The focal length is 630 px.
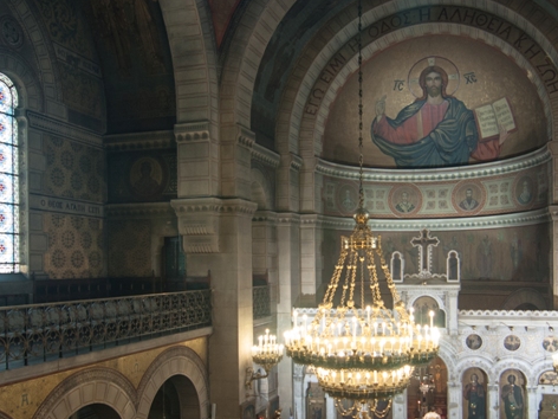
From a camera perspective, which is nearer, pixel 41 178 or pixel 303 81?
pixel 41 178

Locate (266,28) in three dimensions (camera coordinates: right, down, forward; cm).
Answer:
(-25, -401, 1468)

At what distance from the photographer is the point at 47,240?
45.6 feet

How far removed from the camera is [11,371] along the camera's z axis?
8346 millimetres

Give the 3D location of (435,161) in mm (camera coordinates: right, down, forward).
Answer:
(5184, -1542, 20776)

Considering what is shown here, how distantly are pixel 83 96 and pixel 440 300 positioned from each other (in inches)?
415

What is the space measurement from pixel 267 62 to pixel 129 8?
3.53 meters

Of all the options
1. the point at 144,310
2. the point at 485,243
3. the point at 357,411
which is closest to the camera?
the point at 357,411

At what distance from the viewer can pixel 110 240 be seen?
15840 mm

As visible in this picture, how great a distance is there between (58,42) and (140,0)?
200cm

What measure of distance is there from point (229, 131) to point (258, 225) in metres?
3.51

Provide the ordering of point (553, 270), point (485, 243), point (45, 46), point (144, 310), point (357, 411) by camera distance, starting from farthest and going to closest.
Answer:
point (485, 243) → point (553, 270) → point (45, 46) → point (144, 310) → point (357, 411)

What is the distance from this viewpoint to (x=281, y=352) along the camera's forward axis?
51.6 ft

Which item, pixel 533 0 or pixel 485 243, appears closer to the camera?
pixel 533 0

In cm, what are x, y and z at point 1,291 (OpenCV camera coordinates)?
(-540, 164, 1253)

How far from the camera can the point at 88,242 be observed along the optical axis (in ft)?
49.8

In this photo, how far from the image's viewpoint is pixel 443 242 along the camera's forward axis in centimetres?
2056

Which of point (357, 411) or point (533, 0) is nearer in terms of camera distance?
point (357, 411)

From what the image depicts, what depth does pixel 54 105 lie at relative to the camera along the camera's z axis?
46.8ft

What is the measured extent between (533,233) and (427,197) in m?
3.64

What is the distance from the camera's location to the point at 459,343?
56.0 feet

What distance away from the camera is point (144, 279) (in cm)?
1559

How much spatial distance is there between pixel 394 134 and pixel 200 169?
353 inches
